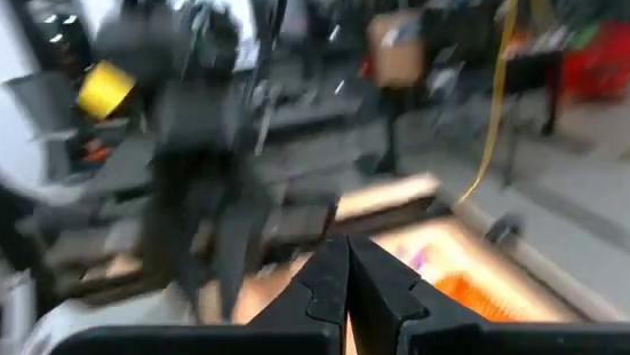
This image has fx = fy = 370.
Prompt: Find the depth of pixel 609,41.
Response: 11 feet

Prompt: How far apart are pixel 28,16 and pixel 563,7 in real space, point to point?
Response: 16 feet

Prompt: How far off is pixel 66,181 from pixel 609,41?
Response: 15 feet

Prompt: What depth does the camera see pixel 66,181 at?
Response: 8 feet

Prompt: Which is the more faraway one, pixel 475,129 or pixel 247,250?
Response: Pixel 475,129

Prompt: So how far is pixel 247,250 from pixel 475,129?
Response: 12 feet

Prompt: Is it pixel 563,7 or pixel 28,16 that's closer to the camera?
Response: Pixel 28,16

